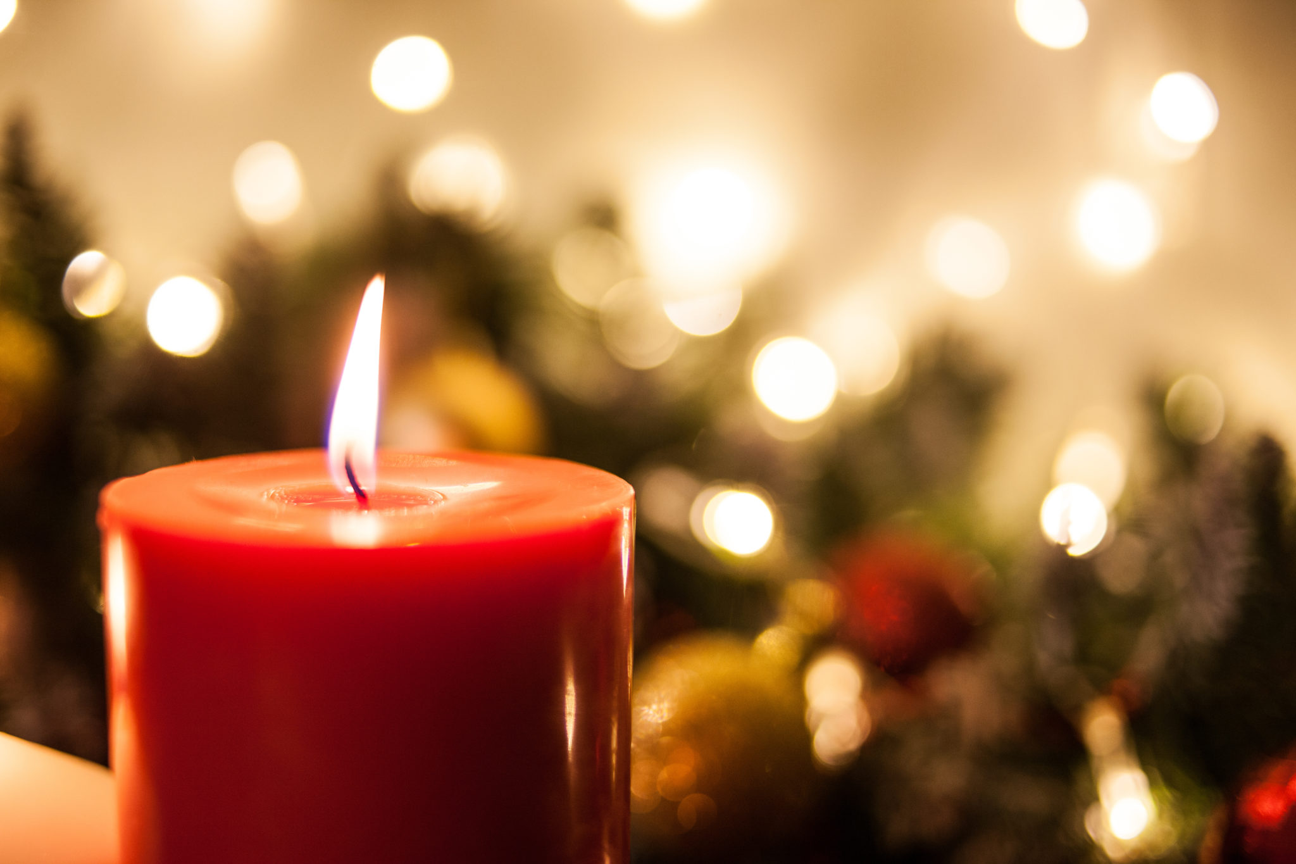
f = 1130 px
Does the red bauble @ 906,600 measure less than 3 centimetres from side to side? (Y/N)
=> N.
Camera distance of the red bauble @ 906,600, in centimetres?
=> 43.6 centimetres.
